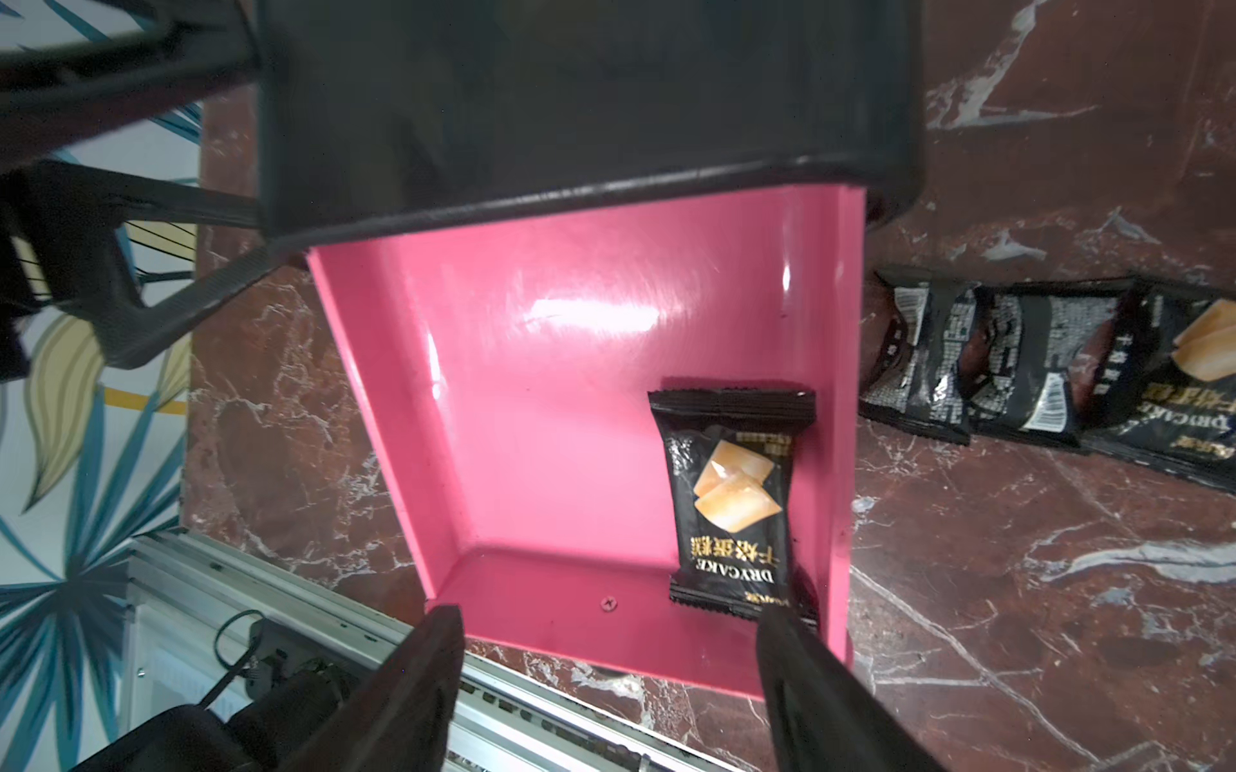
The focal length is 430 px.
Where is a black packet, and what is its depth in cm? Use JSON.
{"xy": [727, 430], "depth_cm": 14.6}
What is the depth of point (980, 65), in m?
0.219
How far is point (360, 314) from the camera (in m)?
0.166
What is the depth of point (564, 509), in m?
0.199
